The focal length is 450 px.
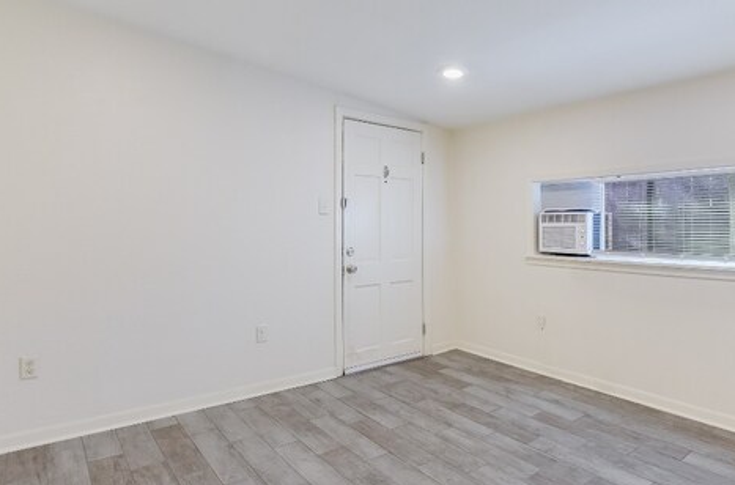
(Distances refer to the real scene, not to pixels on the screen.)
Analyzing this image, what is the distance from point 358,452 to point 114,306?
171 cm

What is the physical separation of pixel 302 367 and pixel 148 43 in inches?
97.6

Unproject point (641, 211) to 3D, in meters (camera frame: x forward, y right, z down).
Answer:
(2.98, 1.97, -0.22)

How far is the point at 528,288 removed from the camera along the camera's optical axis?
3.66m

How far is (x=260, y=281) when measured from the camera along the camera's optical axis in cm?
338

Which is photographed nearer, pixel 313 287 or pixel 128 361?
pixel 128 361

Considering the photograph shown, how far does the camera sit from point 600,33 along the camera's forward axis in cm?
215

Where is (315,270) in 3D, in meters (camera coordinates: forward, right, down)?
(3.58, -0.38, 0.21)

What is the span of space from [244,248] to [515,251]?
2192 mm

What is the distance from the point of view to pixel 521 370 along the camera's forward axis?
3652 millimetres

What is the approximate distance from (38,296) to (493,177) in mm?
3309

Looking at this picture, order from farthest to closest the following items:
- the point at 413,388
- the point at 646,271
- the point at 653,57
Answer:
the point at 413,388 → the point at 646,271 → the point at 653,57

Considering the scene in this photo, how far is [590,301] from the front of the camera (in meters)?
3.17

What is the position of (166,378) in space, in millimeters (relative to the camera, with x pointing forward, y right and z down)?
(3082, -1261, 861)

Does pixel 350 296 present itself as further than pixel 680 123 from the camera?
Yes

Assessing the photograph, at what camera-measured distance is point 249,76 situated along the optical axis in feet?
10.8

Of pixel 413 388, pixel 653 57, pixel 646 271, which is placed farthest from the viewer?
pixel 413 388

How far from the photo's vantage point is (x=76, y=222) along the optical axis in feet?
9.25

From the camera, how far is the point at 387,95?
139 inches

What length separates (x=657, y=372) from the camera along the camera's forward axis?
2.78 metres

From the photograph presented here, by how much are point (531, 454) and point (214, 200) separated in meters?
2.52

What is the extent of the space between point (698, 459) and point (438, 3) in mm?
2659

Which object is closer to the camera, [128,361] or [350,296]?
[128,361]
